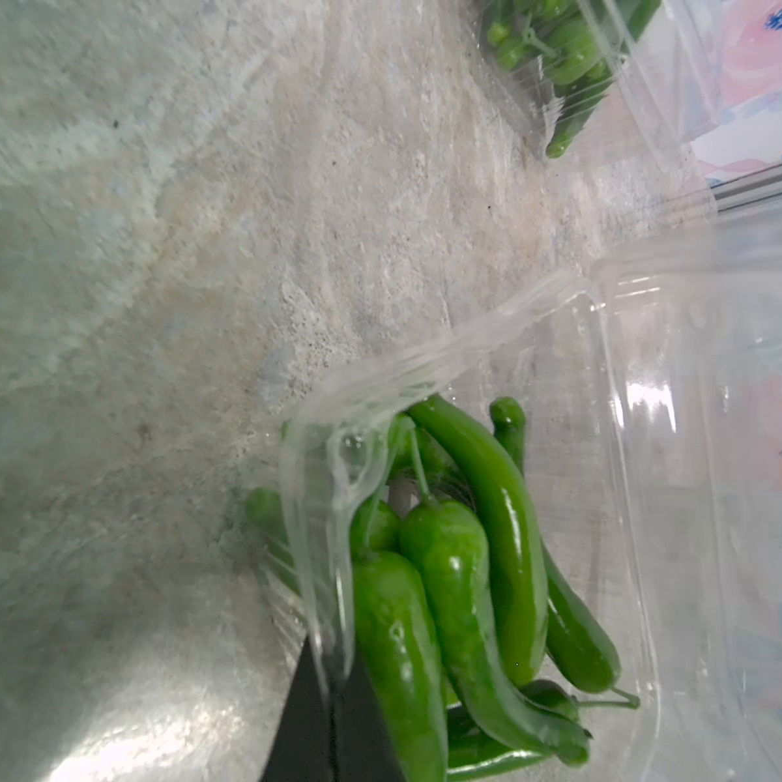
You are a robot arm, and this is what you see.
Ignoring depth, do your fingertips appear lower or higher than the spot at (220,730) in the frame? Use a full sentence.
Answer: In the frame, the fingertips appear higher than the spot at (220,730).
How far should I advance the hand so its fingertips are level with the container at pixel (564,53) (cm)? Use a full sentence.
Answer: For the fingertips to be even with the container at pixel (564,53), the arm must advance 18.5 centimetres.
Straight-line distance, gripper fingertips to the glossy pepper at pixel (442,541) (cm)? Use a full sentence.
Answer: The glossy pepper at pixel (442,541) sits 3.3 centimetres from the gripper's fingertips.
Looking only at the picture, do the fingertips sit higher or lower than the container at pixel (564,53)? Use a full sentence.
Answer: In the picture, the fingertips appear lower than the container at pixel (564,53).
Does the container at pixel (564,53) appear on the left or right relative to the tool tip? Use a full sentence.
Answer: To bring the tool in line with the container at pixel (564,53), nudge it right.
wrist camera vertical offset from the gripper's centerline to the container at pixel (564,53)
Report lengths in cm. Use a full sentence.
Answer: On the wrist cam picture, the container at pixel (564,53) is away from where the fingers aim, vertically, by 13.0 centimetres up.
